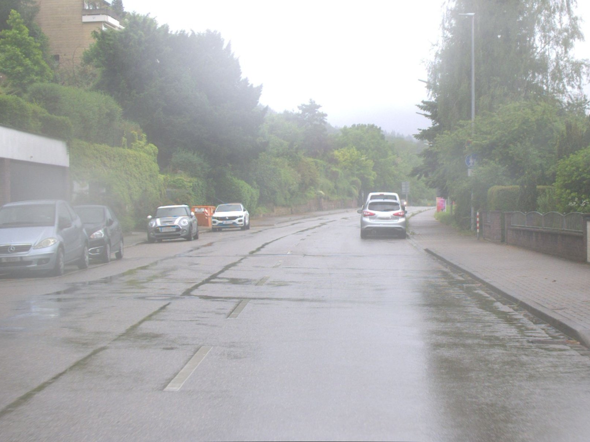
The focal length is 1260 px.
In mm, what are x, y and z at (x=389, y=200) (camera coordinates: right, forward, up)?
(3645, 48692, 803)

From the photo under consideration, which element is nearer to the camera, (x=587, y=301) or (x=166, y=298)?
(x=587, y=301)

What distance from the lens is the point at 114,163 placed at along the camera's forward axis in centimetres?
6059

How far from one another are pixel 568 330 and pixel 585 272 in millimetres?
9112

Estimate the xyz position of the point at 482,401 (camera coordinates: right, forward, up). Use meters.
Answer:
(1.42, 9.58, -1.36)

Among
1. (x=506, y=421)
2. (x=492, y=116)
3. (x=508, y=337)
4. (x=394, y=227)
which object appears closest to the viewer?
(x=506, y=421)

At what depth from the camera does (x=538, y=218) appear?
114 ft

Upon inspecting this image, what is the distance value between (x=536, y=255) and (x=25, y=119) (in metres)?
19.0

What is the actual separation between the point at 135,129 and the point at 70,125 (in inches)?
1054

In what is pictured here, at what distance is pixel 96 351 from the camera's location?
12.7m

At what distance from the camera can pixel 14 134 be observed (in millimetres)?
37807

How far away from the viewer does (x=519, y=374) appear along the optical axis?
444 inches

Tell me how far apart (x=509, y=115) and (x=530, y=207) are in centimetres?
1308

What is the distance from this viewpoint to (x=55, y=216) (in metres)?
26.8

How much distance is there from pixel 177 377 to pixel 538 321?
685cm

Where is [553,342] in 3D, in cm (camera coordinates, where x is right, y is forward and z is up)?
(281, 1373, -132)

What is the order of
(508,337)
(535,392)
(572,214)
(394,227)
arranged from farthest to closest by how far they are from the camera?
(394,227), (572,214), (508,337), (535,392)

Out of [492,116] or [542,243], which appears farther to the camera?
[492,116]

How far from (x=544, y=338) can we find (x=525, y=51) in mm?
47262

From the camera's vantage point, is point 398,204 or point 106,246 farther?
point 398,204

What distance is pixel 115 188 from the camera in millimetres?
60976

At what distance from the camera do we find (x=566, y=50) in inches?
2386

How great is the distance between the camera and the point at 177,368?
1126 centimetres
